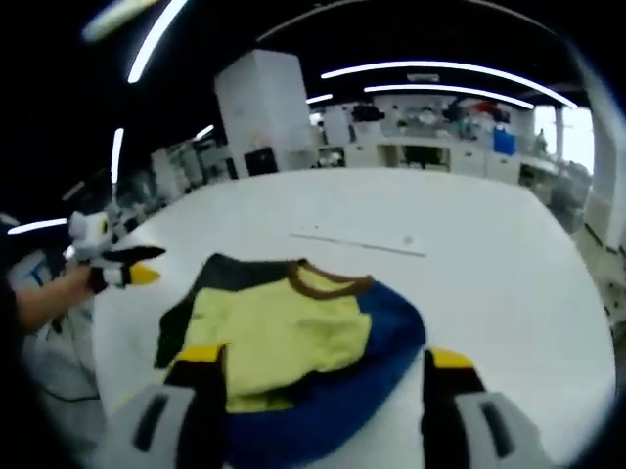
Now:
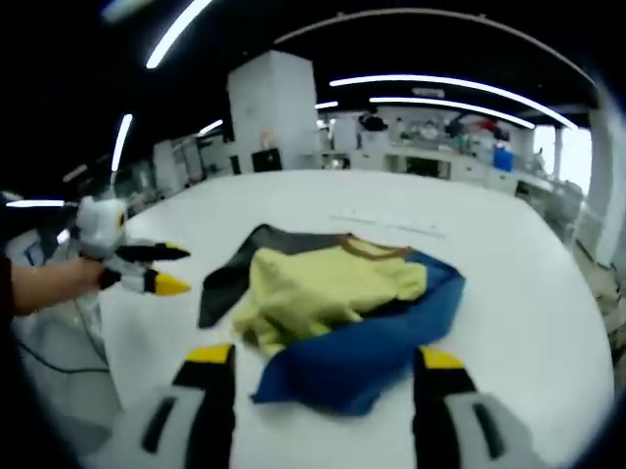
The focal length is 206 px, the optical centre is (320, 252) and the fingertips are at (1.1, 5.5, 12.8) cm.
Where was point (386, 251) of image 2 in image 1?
[338, 285]
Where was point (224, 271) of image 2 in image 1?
[177, 310]
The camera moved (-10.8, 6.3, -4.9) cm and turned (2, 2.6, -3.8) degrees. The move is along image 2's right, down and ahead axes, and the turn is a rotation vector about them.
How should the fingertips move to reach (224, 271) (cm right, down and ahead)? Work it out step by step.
In image 1: (177, 310)
Lens distortion: too large to triangulate
Depth by eye ≈ 30.3 cm
Right of the camera ≈ -15.4 cm
Down from the camera ≈ 3.0 cm
Offset = (right, down, depth) − fingertips = (-15.4, 3.0, 30.3) − (1.1, 5.5, 12.8) = (-16.5, -2.5, 17.5) cm
Between the fingers? no
